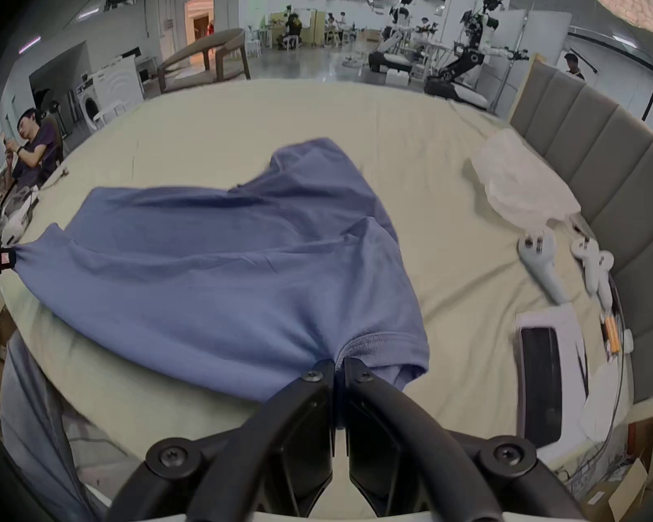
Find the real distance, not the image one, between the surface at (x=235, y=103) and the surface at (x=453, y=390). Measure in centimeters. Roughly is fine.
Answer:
Straight line: 84 centimeters.
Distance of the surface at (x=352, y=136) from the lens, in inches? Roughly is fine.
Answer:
Around 17 inches.
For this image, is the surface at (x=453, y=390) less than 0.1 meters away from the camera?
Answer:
no
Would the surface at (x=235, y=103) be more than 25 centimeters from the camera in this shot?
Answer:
yes
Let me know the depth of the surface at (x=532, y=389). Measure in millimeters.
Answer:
167 millimeters.
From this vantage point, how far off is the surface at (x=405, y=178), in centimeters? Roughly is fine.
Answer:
The camera is 37 centimeters from the surface at (x=405, y=178).
